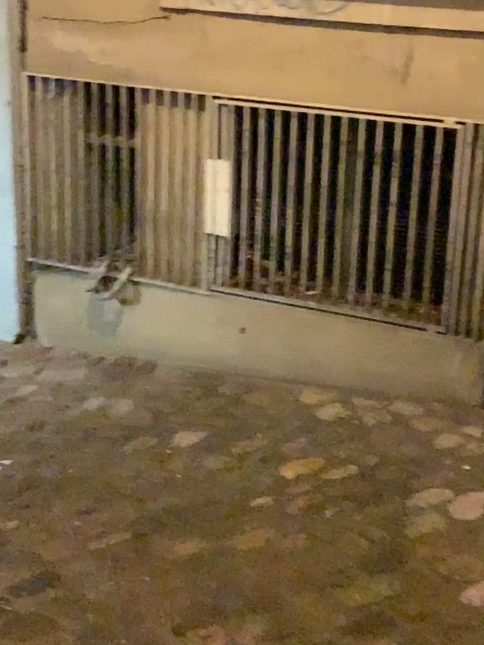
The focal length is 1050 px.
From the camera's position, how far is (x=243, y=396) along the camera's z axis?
308 cm

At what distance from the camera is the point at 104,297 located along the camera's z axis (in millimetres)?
3423

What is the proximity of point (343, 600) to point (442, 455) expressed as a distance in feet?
2.20

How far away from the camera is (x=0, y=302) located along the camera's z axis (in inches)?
143

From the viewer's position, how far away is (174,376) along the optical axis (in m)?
3.25

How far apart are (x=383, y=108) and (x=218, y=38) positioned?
54cm

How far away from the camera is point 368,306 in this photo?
3.03 metres

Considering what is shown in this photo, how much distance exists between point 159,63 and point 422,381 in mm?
1212

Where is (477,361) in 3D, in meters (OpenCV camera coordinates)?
(0.67, 0.11, 2.98)

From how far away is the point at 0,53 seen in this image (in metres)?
3.31

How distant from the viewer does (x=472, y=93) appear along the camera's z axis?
265cm

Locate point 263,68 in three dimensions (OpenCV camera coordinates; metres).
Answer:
(0.06, -0.72, 2.93)

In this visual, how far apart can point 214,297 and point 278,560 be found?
1.14 m

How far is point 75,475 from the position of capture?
2.69m

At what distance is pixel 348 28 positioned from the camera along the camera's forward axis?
2.77 metres

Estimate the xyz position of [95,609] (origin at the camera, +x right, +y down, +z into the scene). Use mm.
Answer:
(-284, 558, 2126)
